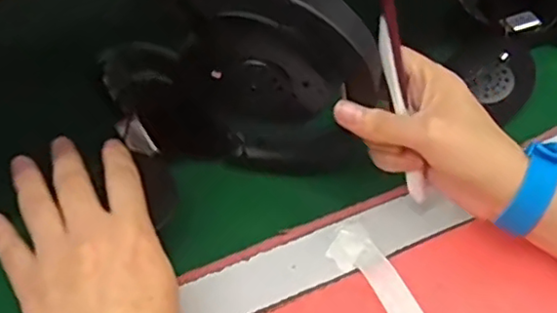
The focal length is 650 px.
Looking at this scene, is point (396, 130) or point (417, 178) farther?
point (417, 178)

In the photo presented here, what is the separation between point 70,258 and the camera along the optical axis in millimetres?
341

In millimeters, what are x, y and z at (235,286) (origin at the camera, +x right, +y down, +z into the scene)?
(-25, 80, 406)

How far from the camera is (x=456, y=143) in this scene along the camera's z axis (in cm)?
35.4

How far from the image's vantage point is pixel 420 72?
38.9 cm

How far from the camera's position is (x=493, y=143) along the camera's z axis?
0.356 m

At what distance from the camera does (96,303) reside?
32.8 cm

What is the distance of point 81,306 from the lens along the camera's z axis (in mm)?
329

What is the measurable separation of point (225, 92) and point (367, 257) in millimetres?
137

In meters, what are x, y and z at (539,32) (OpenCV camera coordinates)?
(0.217, -0.103, 0.511)

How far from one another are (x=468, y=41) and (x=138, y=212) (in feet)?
0.968

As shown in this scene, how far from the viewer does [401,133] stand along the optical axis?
14.35 inches

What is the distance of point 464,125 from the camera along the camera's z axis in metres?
0.357

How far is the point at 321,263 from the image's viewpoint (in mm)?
411

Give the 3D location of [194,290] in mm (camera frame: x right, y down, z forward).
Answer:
(-50, 82, 406)

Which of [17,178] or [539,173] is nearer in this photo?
[539,173]

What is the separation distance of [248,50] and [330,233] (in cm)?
13.1

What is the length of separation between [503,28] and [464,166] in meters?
0.204

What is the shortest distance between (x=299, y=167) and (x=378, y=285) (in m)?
0.101

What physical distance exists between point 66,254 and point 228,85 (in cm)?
12.9
